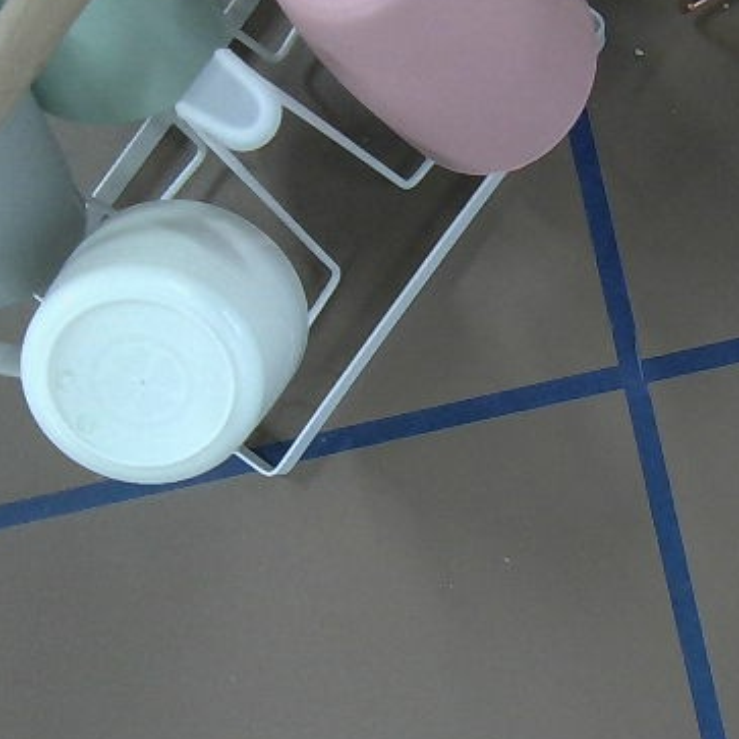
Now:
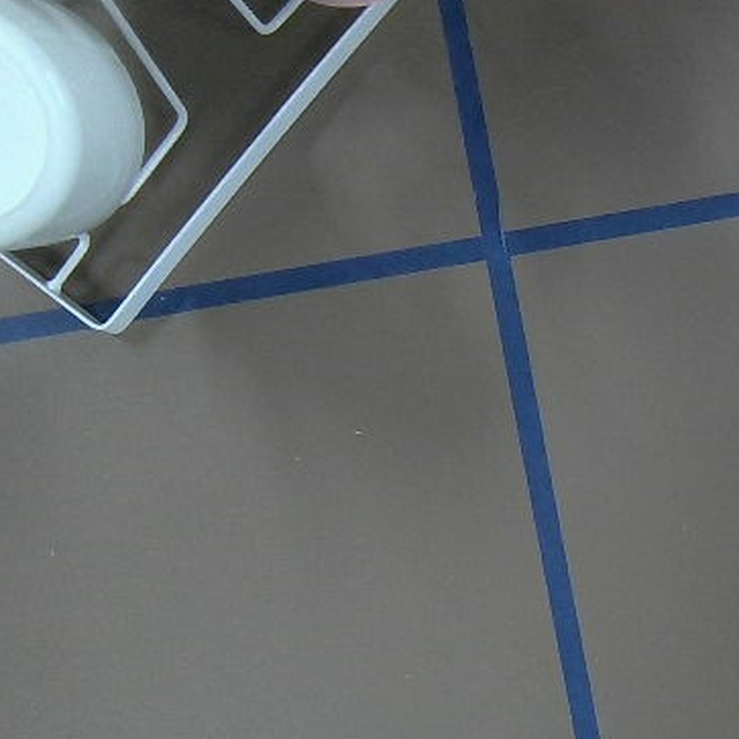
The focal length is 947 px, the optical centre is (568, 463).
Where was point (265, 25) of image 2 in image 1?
[405, 180]
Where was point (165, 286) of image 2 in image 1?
[326, 427]
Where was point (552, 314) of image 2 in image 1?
[691, 438]
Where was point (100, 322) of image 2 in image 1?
[270, 468]
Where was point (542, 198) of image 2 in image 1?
[677, 324]
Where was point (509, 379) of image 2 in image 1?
[651, 503]
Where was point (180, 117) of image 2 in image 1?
[333, 273]
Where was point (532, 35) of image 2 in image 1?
[662, 165]
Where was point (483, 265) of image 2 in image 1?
[621, 393]
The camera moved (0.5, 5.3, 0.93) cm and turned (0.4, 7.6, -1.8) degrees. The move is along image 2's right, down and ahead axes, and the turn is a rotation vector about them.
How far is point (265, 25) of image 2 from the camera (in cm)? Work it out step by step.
Match in image 1: (405, 180)
Lens distortion: small
With the camera's turn undone = (405, 180) rotated by (-0.4, -7.6, 1.8) degrees = (282, 171)
Shift in y = 171 - 25 = 146 px
Pixels from centre = 171 - 463 = -292 px
Depth = (focal length × move down - pixels from centre × move ahead) / shift = (947 × 5.3 - (-292) × 0.93) / 146 = (5019.1 - (-271.56)) / 146 = 5290.66 / 146 = 36.2 cm
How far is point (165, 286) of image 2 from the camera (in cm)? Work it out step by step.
Match in image 1: (326, 427)
Lens distortion: small
With the camera's turn undone = (326, 427) rotated by (-0.4, -7.6, 1.8) degrees = (188, 422)
Shift in y = 422 - 286 = 136 px
Pixels from centre = 422 - 463 = -41 px
Depth = (focal length × move down - pixels from centre × move ahead) / shift = (947 × 5.3 - (-41) × 0.93) / 136 = (5019.1 - (-38.13)) / 136 = 5057.23 / 136 = 37.2 cm
